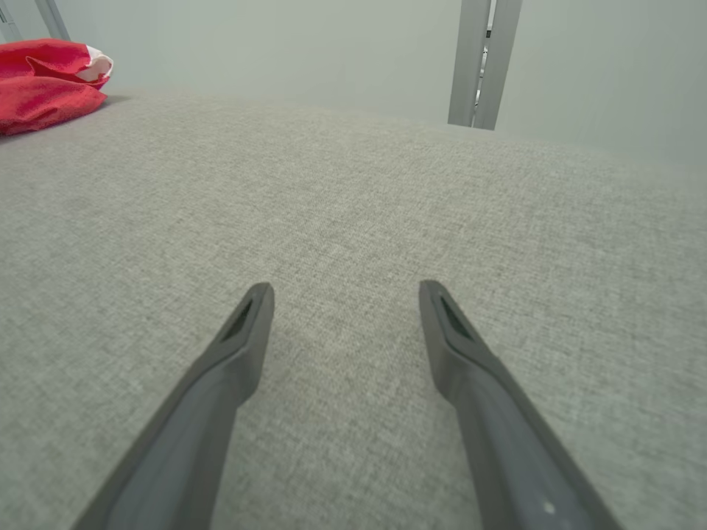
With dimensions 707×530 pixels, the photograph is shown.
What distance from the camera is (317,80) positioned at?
25.31 inches

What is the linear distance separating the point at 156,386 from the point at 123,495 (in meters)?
0.05

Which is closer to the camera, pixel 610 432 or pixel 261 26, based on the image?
pixel 610 432

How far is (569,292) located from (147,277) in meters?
0.15

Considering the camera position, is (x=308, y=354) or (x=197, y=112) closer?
(x=308, y=354)

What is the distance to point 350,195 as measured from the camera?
0.559 feet

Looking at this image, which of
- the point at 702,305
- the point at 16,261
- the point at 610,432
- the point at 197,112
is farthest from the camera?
the point at 197,112

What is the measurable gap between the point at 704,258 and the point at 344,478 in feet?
0.49

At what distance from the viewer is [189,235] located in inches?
5.94

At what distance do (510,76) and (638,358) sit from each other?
0.52 meters

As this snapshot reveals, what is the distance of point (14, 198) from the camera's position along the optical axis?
18.6 cm

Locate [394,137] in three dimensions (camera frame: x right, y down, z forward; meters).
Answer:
(0.025, -0.078, 0.223)

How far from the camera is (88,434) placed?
0.295ft

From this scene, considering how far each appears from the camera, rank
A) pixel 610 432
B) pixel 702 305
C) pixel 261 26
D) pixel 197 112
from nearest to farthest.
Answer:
1. pixel 610 432
2. pixel 702 305
3. pixel 197 112
4. pixel 261 26

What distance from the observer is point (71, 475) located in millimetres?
83

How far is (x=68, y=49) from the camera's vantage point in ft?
1.05

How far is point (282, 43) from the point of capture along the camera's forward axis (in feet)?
2.06

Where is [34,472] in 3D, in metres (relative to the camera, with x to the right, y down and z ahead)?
(-0.080, 0.052, 0.083)

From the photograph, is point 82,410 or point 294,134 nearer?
point 82,410

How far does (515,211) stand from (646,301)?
0.06m

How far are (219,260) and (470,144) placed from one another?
15.5 cm

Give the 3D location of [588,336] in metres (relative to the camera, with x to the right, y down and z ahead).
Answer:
(0.069, 0.021, 0.109)

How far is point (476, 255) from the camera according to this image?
0.447 feet
